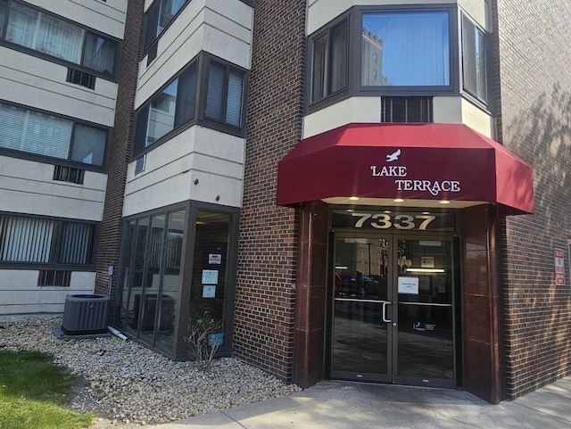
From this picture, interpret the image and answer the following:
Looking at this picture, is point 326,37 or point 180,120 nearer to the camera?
point 326,37

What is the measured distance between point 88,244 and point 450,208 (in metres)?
10.9

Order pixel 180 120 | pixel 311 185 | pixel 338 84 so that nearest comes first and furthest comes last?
pixel 311 185 → pixel 338 84 → pixel 180 120

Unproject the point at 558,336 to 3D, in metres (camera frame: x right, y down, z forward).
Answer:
(5.04, 2.25, 7.20)

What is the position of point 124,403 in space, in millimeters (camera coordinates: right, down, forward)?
(-2074, 2436, 5027)

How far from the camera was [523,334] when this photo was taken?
6.18 meters

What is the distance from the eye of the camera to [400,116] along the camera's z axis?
606 centimetres

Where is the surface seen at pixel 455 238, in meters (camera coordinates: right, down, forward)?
(2.78, 0.39, 6.38)

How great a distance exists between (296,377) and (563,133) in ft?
24.9

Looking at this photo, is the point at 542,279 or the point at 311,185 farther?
the point at 542,279

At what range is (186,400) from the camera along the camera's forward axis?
17.1ft

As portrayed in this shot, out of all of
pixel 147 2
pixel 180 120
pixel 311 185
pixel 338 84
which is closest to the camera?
pixel 311 185

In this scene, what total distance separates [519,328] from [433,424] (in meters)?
2.40

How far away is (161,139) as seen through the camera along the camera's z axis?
8945 mm

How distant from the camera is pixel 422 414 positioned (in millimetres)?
5113

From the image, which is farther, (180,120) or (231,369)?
(180,120)

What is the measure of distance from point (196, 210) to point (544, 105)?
721cm

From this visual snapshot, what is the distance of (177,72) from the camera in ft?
28.2

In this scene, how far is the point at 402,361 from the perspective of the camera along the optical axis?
6.26 metres

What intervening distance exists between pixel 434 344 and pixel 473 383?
74 centimetres

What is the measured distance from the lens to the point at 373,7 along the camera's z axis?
20.8 feet

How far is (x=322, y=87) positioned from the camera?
6867 mm

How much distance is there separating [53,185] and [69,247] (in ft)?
6.37
